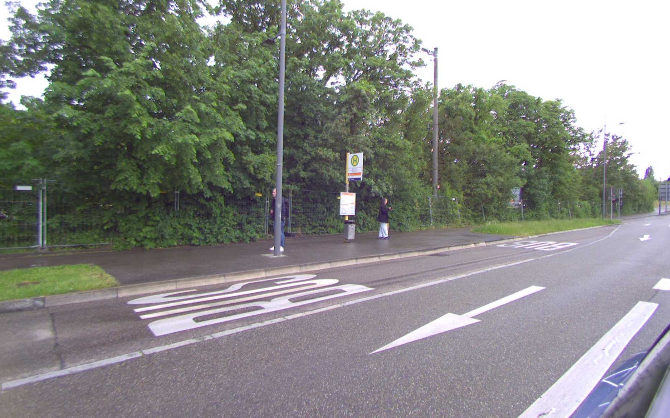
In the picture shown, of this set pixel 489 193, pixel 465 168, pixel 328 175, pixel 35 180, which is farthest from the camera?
pixel 489 193

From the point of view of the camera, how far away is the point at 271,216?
11.2 m

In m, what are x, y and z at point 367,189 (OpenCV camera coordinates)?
(1.67, -0.96, 18.43)

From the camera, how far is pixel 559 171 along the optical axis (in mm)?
36738

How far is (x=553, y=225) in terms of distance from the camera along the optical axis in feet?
72.8

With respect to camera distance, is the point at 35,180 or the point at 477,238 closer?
the point at 35,180

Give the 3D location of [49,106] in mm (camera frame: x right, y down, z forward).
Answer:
(-8647, -2996, 10577)

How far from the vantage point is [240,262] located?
8.68m

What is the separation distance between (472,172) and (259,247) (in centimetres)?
1945

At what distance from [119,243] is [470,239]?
43.3ft

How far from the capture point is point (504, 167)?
28.4m

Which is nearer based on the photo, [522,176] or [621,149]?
[522,176]

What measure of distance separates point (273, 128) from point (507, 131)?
1012 inches

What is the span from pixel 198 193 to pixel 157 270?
549cm

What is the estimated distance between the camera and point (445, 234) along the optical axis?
17021 mm

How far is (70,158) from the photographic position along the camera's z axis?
905 cm

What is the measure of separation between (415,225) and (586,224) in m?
14.6

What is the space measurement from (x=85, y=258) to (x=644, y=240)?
2192 centimetres

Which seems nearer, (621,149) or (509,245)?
(509,245)

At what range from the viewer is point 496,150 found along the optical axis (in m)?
27.4

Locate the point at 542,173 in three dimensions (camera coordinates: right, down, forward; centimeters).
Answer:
(1944, -318, 3365)

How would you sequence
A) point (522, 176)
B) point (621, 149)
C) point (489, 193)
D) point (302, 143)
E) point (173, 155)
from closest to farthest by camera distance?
point (173, 155) < point (302, 143) < point (489, 193) < point (522, 176) < point (621, 149)

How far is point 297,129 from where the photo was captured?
1595cm
